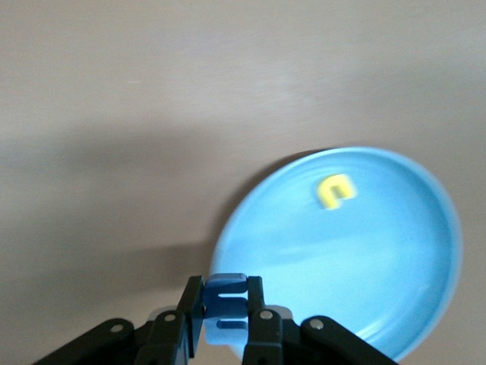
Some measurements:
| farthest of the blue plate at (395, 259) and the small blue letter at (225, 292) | The blue plate |
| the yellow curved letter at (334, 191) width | 2.7 cm |
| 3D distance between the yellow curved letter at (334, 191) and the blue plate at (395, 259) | 8.7 cm |
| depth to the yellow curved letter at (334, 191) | 22.9 cm |
